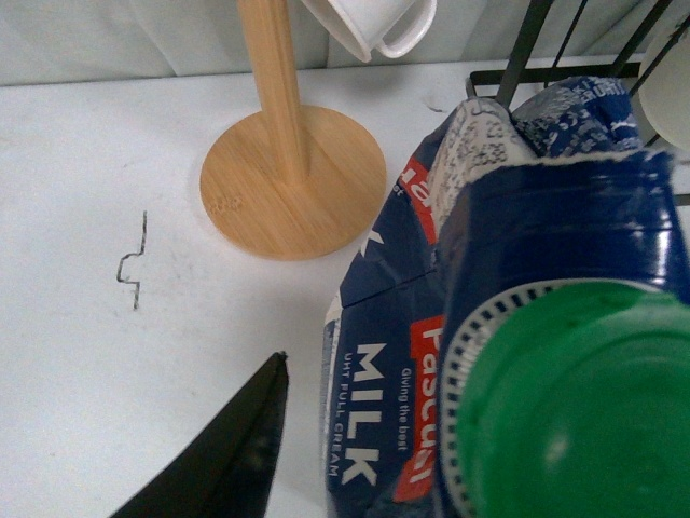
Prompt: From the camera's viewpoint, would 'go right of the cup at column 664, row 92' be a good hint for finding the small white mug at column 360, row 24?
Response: no

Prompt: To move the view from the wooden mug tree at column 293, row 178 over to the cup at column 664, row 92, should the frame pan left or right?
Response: right

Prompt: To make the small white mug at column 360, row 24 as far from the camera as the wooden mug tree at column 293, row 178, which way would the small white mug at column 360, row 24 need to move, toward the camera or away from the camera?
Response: away from the camera

